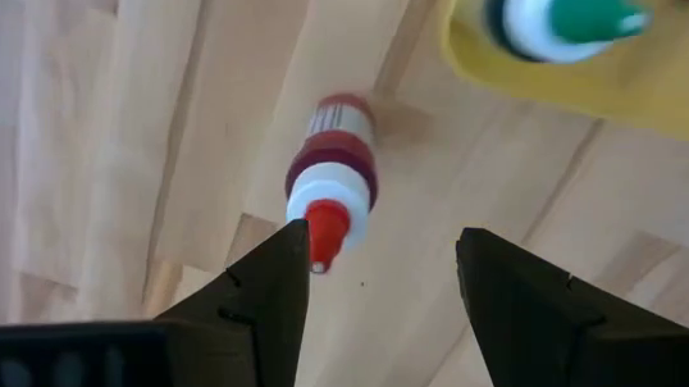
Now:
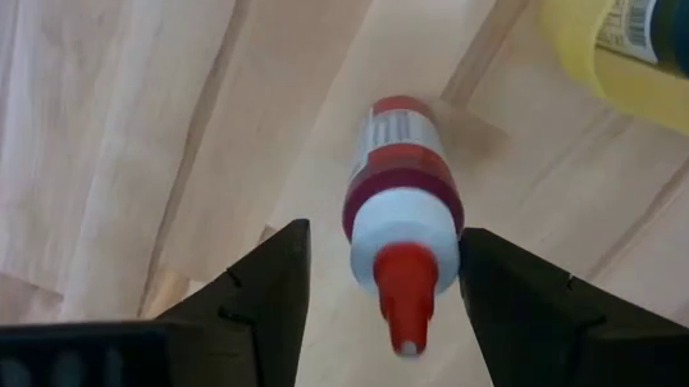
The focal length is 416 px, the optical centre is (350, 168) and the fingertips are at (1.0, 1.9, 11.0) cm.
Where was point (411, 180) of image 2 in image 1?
[335, 156]
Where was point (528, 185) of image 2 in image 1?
[457, 163]
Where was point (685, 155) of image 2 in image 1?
[586, 127]
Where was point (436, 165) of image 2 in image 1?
[357, 146]
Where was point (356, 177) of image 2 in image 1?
[296, 156]
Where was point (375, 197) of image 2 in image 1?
[307, 170]
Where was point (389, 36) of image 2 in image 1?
[324, 42]
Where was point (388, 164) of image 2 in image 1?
[319, 146]
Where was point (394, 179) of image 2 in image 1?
[322, 156]
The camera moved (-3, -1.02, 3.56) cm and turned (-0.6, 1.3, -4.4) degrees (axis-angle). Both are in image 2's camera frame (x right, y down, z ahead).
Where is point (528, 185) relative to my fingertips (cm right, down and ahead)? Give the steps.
Match in image 1: (457, 163)
Lens distortion: small
Corrected for the turn = (457, 163) rotated by (0.6, -1.3, 4.4) degrees = (447, 167)
Disparity in x = 447 - 528 = -81 px
Pixels from centre = 447 - 350 = 97 px
Depth = (focal length * move right - pixels from centre * move ahead) / disparity = (416 * (-3) - 97 * 3.56) / (-81) = (-1248 - 345.32) / (-81) = -1593.32 / (-81) = 19.7 cm
Right of the camera = (x - centre x) * depth / focal length = (528 - 350) * 19.7 / 416 = 8.4 cm
Down from the camera = (y - centre y) * depth / focal length = (185 - 168) * 19.7 / 416 = 0.8 cm
Offset = (right, down, depth) - fingertips = (8.4, 0.8, 19.7) - (1.0, 1.9, 11.0) = (7.4, -1.1, 8.7) cm
Would closing now pinch that exact spot? no
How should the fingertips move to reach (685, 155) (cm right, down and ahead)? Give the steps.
Match in image 1: (586, 127)
Lens distortion: small
Corrected for the turn = (586, 127) rotated by (0.6, -1.3, 4.4) degrees = (576, 141)
Disparity in x = 576 - 685 = -109 px
Pixels from centre = 576 - 350 = 226 px
Depth = (focal length * move right - pixels from centre * move ahead) / disparity = (416 * (-3) - 226 * 3.56) / (-109) = (-1248 - 804.56) / (-109) = -2052.56 / (-109) = 18.8 cm
Right of the camera: about 15.4 cm
Down from the camera: about -0.6 cm
Offset = (right, down, depth) - fingertips = (15.4, -0.6, 18.8) - (1.0, 1.9, 11.0) = (14.4, -2.5, 7.8) cm
Would closing now pinch that exact spot? no
